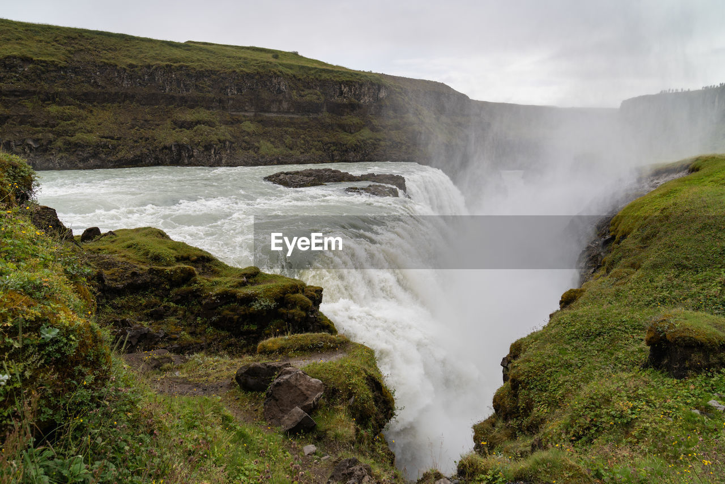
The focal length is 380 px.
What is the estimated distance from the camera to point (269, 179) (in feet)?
134

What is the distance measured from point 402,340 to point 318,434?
8.07 metres

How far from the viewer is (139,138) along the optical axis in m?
53.8

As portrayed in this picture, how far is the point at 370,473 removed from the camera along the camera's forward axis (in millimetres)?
6137

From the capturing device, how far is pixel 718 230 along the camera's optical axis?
12805 mm

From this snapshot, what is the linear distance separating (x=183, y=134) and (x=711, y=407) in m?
63.6

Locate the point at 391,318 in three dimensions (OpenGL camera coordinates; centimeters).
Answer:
(122, -329, -1611)

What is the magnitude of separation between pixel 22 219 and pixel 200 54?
8280 cm

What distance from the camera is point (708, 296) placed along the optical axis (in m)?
9.68

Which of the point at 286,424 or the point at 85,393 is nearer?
the point at 85,393

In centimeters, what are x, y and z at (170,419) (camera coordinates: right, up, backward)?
(-263, -242, -515)

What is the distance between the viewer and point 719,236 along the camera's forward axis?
1241 cm

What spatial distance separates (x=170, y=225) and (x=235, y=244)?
532cm

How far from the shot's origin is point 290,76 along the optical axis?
253ft

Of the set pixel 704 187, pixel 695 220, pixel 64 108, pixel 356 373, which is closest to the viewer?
pixel 356 373

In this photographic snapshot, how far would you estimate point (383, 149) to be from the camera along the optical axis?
2904 inches

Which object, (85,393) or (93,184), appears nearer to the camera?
(85,393)

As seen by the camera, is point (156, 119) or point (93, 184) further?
point (156, 119)

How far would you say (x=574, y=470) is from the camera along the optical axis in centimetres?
555

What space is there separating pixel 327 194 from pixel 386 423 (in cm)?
2615

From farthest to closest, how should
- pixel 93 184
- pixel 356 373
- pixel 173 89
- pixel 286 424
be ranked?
pixel 173 89 → pixel 93 184 → pixel 356 373 → pixel 286 424

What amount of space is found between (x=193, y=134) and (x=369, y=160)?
1213 inches

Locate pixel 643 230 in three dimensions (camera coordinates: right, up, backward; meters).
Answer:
(12.32, 0.51, -16.48)
